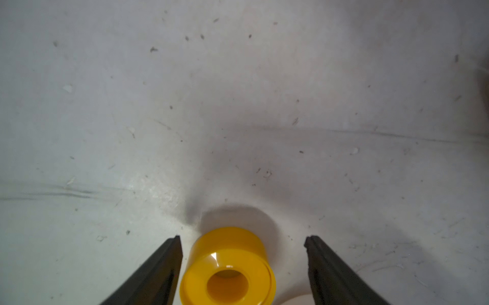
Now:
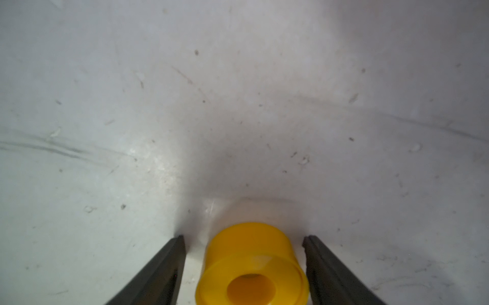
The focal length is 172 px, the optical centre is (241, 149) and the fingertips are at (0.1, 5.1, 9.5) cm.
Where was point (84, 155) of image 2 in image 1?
[94, 195]
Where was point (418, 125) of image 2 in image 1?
[352, 133]
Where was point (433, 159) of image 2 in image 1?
[372, 157]
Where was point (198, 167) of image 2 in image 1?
[184, 191]
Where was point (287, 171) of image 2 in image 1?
[256, 184]
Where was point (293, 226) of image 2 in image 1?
[269, 228]
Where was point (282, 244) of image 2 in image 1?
[254, 243]
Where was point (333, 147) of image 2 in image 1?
[288, 160]
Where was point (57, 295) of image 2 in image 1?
out of view
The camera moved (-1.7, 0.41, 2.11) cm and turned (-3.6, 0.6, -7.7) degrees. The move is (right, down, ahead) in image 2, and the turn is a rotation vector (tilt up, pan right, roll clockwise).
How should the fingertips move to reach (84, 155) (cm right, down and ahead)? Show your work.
In image 1: (94, 195)
Lens distortion: small
With the camera's turn undone = (94, 195) rotated by (3.6, -0.6, 7.7) degrees = (88, 164)
Parallax in y = 164 − 155 = 9 px, too small to triangulate
Depth ≈ 7.9 cm
Right of the camera = (x − centre x) × depth / focal length = (84 − 241) × 7.9 / 172 = -7.2 cm
Down from the camera = (y − centre y) × depth / focal length = (155 − 149) × 7.9 / 172 = 0.3 cm
From the fingertips = (right, down, depth) − fingertips = (-7.2, 0.3, 7.9) − (0.1, 5.1, 9.5) = (-7.3, -4.8, -1.6) cm
Would the fingertips close on that exact spot? no
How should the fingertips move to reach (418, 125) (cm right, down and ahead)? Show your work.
In image 1: (352, 133)
Lens distortion: small
With the camera's turn undone = (352, 133) rotated by (3.6, -0.6, 7.7) degrees = (352, 137)
Parallax in x = 352 − 418 = -66 px
Pixels from centre = 352 − 241 = 111 px
Depth = (focal length × move right − pixels from centre × move ahead) / parallax = (172 × (-1.7) − 111 × 2.11) / (-66) = (-292.4 − 234.21) / (-66) = -526.61 / (-66) = 8.0 cm
Right of the camera = (x − centre x) × depth / focal length = (418 − 241) × 8.0 / 172 = 8.2 cm
Down from the camera = (y − centre y) × depth / focal length = (125 − 149) × 8.0 / 172 = -1.1 cm
From the fingertips = (right, down, depth) − fingertips = (8.2, -1.1, 8.0) − (0.1, 5.1, 9.5) = (8.1, -6.2, -1.5) cm
Would the fingertips close on that exact spot? no
